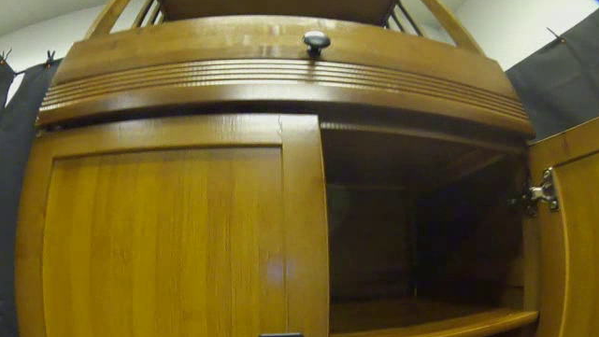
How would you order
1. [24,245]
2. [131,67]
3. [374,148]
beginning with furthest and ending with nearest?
[374,148] > [131,67] > [24,245]

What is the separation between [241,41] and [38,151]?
234 mm

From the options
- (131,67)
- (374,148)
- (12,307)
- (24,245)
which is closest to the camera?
(24,245)

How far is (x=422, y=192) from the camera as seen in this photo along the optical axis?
1.842 feet

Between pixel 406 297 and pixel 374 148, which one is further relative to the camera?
pixel 406 297

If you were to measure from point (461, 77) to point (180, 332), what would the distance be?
1.341 feet

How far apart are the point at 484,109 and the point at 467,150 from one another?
2.35 inches

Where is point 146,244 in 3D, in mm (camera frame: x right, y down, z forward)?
(-114, 61, 195)

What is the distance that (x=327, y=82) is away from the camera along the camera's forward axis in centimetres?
26.8

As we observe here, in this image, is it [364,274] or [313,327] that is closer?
[313,327]

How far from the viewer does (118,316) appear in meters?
0.168

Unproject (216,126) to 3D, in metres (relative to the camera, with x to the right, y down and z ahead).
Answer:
(-0.067, -0.041, 0.239)

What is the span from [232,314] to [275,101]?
0.648 ft

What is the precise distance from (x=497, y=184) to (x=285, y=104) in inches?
11.78

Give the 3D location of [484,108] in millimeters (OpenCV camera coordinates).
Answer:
(210, -90, 289)

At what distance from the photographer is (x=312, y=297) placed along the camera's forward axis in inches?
7.86

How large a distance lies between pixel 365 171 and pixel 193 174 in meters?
0.292

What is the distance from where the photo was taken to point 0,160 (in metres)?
0.602

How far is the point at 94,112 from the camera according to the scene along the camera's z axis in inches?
8.87

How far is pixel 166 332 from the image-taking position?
6.74 inches

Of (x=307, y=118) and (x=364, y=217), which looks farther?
(x=364, y=217)

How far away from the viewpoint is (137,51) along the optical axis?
26.7 centimetres

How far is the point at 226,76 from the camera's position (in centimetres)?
25.7
